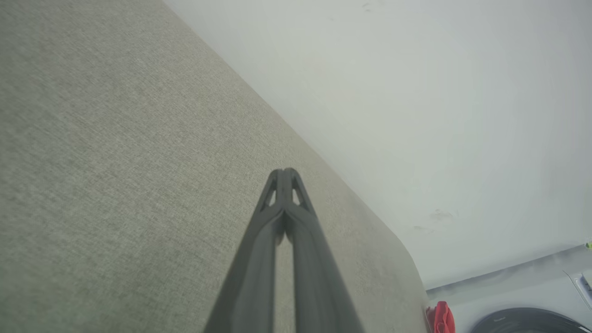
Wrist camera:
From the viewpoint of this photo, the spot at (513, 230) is eighty-four centimetres away.
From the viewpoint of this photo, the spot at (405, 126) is sixty-three centimetres away.
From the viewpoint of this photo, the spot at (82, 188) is fourteen centimetres away.
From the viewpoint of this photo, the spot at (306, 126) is sixty-seven centimetres away.
